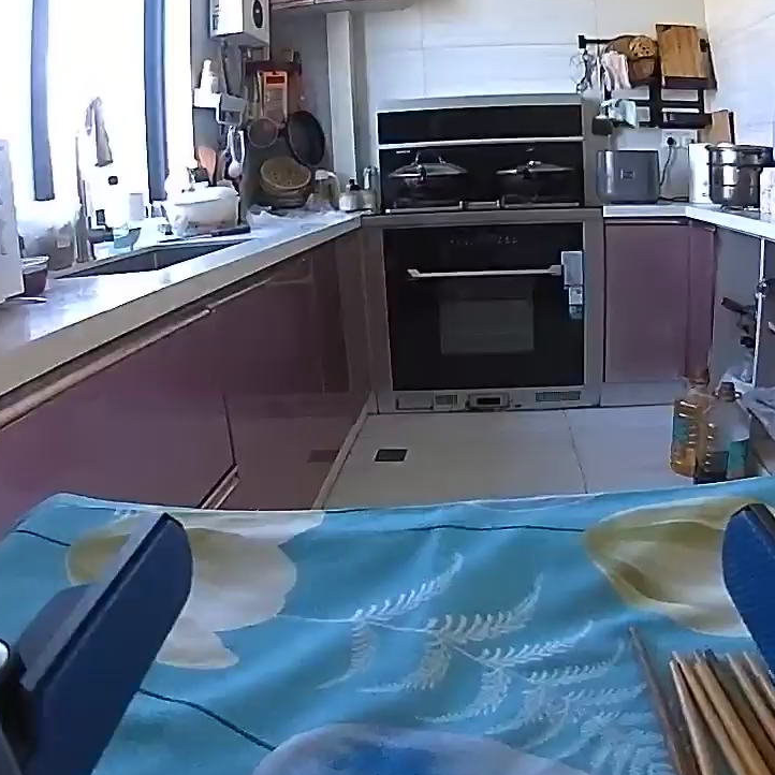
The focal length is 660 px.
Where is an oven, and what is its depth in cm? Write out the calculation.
Pixel: (493, 310)
Edges: (370, 313), (600, 306)
Span in the image = √((600 − 370)² + (313 − 306)²) = 230 px
Real span ≈ 86.0 cm
Distance from the camera = focal length × real span ÷ span in the image = 660 × 86.0 ÷ 230 = 246.8 cm
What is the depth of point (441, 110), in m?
2.692
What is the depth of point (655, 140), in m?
2.738
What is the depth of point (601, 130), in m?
2.744
